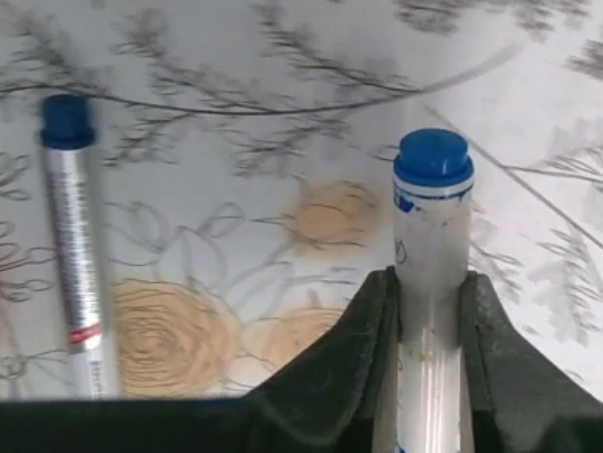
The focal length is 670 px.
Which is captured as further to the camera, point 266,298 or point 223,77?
point 266,298

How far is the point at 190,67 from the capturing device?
13.7 cm

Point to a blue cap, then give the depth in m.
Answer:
(434, 156), 0.117 m

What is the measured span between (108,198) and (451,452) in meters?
0.093

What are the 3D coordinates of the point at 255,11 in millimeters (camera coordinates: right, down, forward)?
(-8, -41, 131)

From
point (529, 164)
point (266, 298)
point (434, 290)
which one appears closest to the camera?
point (434, 290)

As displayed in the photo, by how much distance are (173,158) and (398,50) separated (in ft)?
0.171

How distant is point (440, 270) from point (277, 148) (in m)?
0.045

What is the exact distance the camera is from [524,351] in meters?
0.092

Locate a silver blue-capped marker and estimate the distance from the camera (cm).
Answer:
[73,243], 15.4 cm

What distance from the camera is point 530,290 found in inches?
6.60

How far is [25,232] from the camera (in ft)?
0.517

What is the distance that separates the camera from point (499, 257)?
0.162 m

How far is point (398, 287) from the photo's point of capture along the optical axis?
0.425 feet

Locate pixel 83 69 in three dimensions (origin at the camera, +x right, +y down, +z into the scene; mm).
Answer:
(-41, -30, 138)

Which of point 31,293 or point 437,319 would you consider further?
point 31,293

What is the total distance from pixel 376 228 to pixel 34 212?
0.073m

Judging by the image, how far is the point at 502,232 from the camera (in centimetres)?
15.8

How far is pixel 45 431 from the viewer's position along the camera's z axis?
0.120 feet
